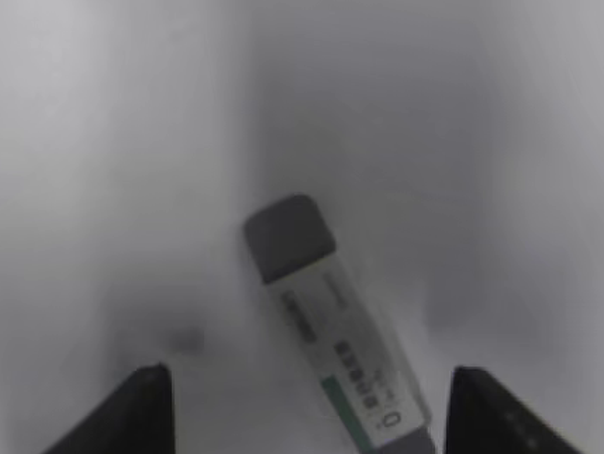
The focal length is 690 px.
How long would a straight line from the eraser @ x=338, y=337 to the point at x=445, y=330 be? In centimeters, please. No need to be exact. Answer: approx 3 cm
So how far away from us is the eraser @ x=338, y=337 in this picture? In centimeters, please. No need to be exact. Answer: Roughly 14 cm from the viewpoint.
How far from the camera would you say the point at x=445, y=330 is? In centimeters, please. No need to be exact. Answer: Its depth is about 15 cm.
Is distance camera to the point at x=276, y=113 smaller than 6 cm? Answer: No
